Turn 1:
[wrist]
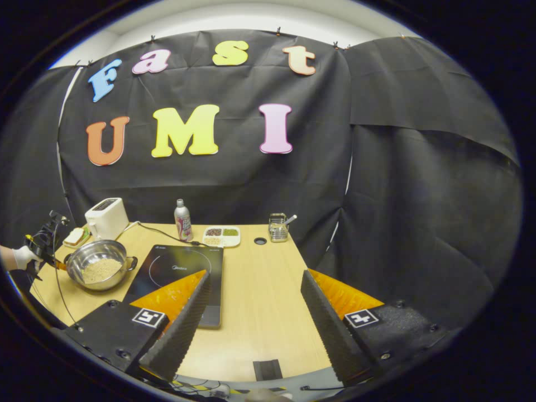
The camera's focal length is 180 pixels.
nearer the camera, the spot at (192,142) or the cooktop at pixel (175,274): the cooktop at pixel (175,274)
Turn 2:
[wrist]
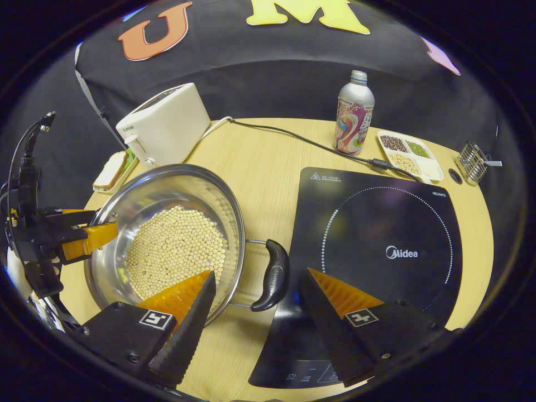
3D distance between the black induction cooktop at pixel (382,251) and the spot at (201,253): 9.2 in
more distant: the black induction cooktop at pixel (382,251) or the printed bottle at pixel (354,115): the printed bottle
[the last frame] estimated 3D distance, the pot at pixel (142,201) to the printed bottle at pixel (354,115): 15.8 in
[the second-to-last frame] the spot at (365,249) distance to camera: 32.4 in
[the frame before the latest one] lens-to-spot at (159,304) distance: 3.1 in
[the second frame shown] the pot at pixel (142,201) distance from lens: 9.4 in
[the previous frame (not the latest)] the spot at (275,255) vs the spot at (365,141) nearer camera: the spot at (275,255)
